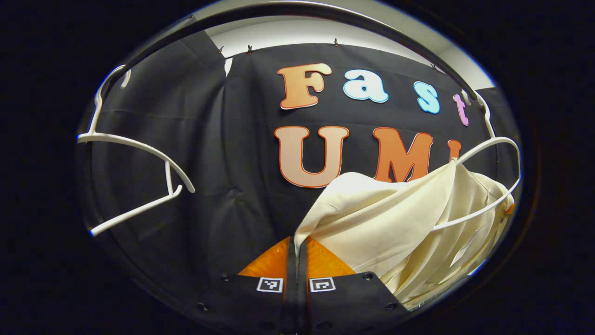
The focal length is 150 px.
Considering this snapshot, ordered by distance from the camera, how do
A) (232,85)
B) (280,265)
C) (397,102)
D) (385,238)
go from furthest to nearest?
(232,85) → (397,102) → (385,238) → (280,265)

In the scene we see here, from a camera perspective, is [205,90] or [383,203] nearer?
[383,203]

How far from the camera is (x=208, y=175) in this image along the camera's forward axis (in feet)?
1.876

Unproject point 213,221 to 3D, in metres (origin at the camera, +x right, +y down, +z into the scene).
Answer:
(-0.389, 0.274, 0.559)

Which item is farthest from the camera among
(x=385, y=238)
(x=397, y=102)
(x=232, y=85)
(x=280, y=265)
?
(x=232, y=85)

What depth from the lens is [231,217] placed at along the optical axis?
0.639 m

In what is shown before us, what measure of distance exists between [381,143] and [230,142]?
685mm

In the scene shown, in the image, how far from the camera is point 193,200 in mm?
476

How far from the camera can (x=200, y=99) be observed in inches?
20.31

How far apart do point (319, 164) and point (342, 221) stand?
0.468 meters

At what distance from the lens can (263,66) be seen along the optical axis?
2.061ft

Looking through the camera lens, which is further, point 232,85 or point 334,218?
point 232,85

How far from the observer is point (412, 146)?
491 millimetres

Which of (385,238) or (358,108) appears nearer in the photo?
(385,238)

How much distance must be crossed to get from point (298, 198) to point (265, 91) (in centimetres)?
59.9

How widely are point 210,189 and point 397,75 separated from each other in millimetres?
1199

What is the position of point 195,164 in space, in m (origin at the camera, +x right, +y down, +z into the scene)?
(-0.421, -0.021, 0.507)

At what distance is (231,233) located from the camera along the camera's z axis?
24.14 inches

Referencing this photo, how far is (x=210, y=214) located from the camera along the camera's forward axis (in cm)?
55.4

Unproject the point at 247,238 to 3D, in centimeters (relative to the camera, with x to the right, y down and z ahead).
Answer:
(-26.9, 41.9, 67.7)

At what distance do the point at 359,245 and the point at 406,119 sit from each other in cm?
67.4

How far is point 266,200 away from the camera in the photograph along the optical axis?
2.342 ft

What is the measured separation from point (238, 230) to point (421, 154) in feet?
3.134
